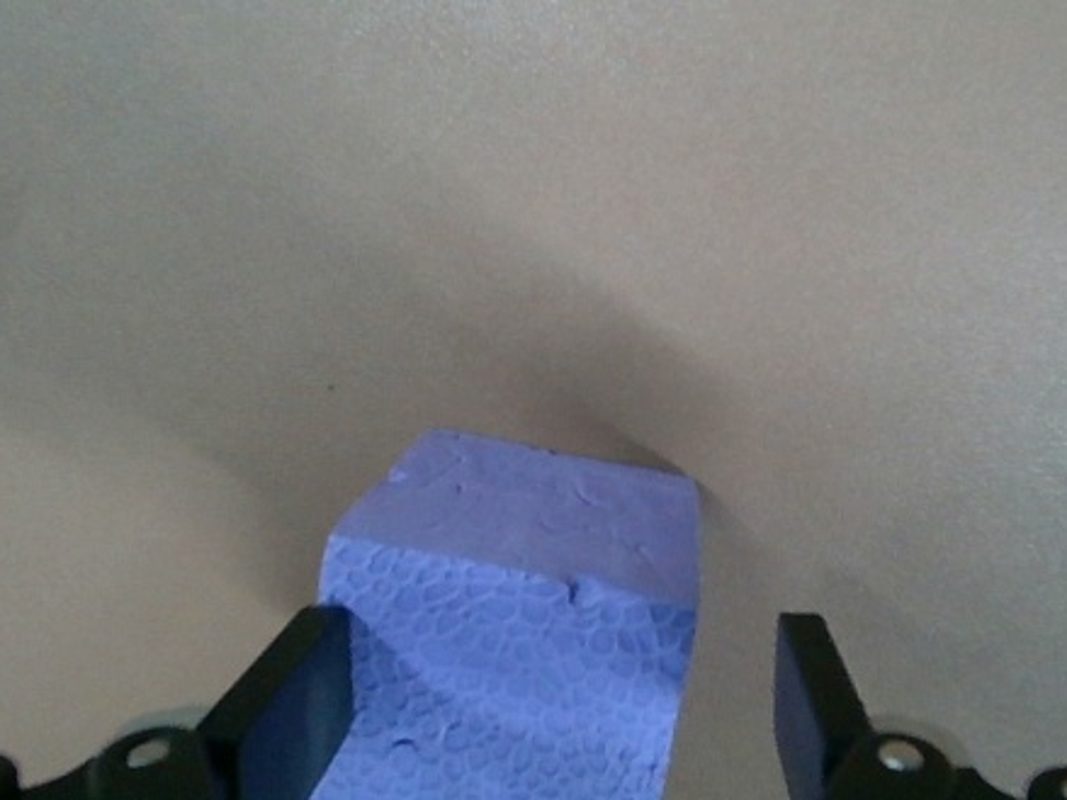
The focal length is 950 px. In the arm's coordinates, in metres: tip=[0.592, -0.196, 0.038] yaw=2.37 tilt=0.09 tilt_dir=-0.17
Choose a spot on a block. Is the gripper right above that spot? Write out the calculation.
Block: pixel (514, 579)
Where the gripper would land: (563, 677)
Offset right in the picture ≈ -0.004 m
Offset up in the picture ≈ 0.026 m
Picture right, in the arm's axes = (cos(yaw), sin(yaw)) = (cos(2.37), sin(2.37)) = (-0.717, 0.697)
Picture up, in the arm's axes = (-sin(yaw), cos(yaw)) = (-0.697, -0.717)
Move = offset right × picture right + offset up × picture up = -0.004 × (-0.717, 0.697) + 0.026 × (-0.697, -0.717) = (-0.015, -0.021) m
Target = tip + move = (0.592, -0.196) + (-0.015, -0.021) = (0.577, -0.217) m
Length of the move = √((-0.015)² + (-0.021)²) = 0.026 m
Lined up (within 0.02 m)? 0.026 ≥ 0.02, so no
